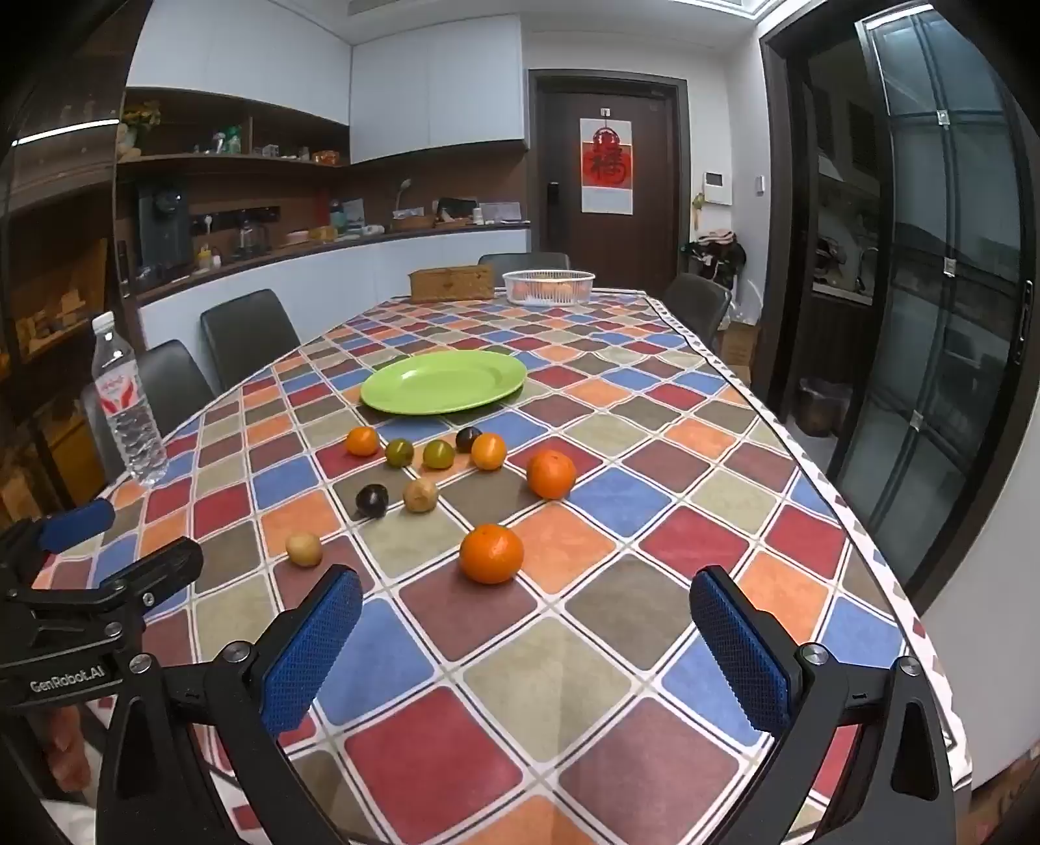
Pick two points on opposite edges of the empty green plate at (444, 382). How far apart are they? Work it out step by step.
True size: about 21.9 cm
Edge pixels: (360, 397), (525, 366)
Size in pixels = sqrt((525 - 360)^2 + (397 - 366)^2) = 168 px
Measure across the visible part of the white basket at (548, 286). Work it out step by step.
True size: about 23.3 cm
Edge pixels: (505, 289), (592, 286)
Size in pixels = sqrt((592 - 505)^2 + (289 - 286)^2) = 87 px
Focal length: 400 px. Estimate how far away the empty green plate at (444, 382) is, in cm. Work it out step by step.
Distance = focal length * true size / size in pixels = 400 * 21.9 / 168 = 52.1 cm
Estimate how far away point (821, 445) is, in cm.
169.9
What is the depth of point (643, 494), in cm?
32.1
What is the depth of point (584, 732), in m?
0.158
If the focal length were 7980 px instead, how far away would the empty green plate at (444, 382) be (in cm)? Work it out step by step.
Distance = focal length * true size / size in pixels = 7980 * 21.9 / 168 = 1040.2 cm
